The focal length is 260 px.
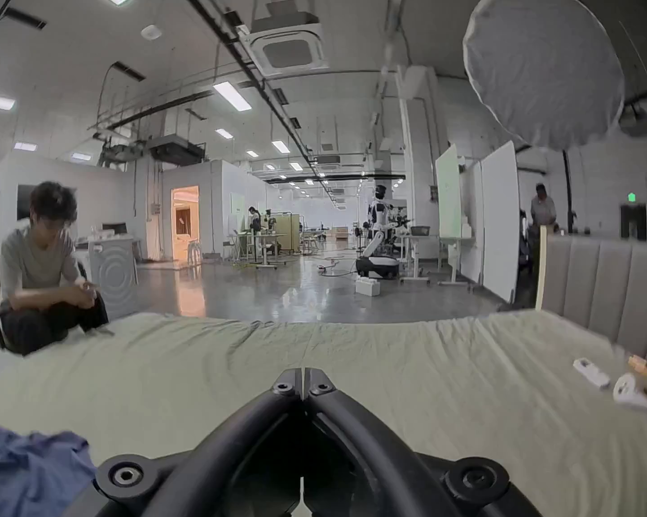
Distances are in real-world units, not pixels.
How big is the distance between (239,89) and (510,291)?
5.18 metres

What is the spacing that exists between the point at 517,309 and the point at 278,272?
422.5 centimetres

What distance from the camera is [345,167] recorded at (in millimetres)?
7613

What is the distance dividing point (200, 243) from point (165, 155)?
108.12 inches

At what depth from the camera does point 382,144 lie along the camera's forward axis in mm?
6967

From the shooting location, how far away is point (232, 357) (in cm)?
68.2

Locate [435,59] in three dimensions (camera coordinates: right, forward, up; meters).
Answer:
(2.801, 4.577, 4.771)

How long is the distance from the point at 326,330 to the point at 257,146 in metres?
7.85

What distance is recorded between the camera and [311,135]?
25.101ft

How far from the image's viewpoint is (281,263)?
6.09 meters

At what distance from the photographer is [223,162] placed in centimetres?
665.0

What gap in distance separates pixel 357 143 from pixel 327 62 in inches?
190.62

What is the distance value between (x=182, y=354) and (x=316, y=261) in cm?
551.9

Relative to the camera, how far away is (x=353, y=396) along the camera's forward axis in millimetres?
520

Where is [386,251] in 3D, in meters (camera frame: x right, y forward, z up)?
(1.201, 4.799, 0.132)

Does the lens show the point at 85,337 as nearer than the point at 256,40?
Yes

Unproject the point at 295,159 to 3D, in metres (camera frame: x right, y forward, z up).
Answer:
(-0.857, 7.632, 3.136)

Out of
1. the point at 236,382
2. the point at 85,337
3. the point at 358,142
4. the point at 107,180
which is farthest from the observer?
the point at 358,142

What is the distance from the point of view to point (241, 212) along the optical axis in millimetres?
7463

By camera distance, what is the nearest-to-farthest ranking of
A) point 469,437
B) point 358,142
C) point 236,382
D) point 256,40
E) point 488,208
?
point 469,437
point 236,382
point 256,40
point 488,208
point 358,142

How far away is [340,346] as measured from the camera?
787mm

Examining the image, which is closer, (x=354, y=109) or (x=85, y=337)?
(x=85, y=337)
